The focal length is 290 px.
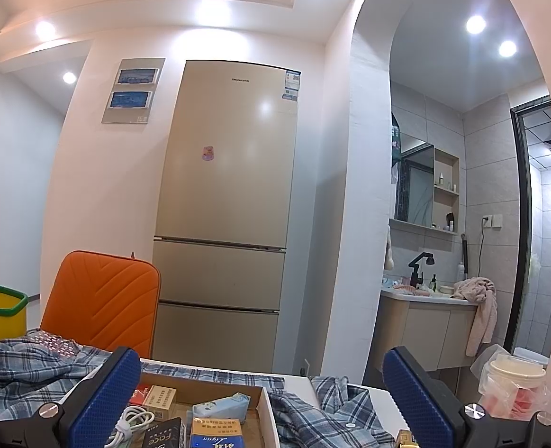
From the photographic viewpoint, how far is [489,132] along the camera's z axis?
5.495 ft

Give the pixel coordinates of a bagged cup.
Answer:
[513,384]

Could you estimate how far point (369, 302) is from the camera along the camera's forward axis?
1259 millimetres

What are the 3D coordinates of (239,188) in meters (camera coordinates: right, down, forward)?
(-0.141, -0.140, 1.128)

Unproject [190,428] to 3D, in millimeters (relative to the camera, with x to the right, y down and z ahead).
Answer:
(-96, 228, 259)

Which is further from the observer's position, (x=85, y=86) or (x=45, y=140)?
(x=45, y=140)

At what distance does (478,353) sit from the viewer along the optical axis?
4.410ft

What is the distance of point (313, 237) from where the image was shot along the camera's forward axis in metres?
1.664

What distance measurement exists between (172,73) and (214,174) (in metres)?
1.032

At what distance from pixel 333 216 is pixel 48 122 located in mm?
3387

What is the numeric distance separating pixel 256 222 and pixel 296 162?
71.3 centimetres

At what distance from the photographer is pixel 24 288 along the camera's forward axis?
2389 mm

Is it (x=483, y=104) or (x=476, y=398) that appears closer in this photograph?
(x=476, y=398)

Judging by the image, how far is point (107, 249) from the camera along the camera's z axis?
148.9 centimetres

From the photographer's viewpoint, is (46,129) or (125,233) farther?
(46,129)

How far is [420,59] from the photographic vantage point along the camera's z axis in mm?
1579

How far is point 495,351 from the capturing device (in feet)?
0.913

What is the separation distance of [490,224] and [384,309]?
1077 mm
